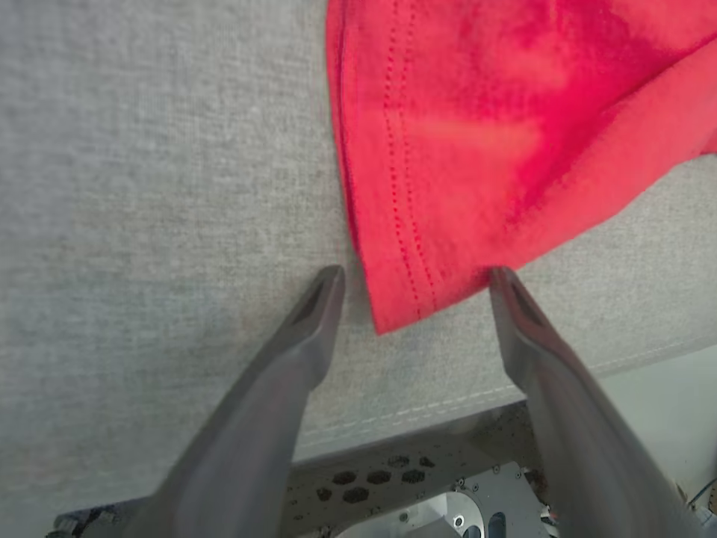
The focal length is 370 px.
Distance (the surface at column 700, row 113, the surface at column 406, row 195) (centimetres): 11.8
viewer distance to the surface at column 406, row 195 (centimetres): 10.4
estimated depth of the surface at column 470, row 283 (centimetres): 10.9
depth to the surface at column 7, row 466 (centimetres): 9.1
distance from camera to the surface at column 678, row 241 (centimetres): 16.4
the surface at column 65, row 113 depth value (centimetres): 8.2
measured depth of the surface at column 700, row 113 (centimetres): 11.5
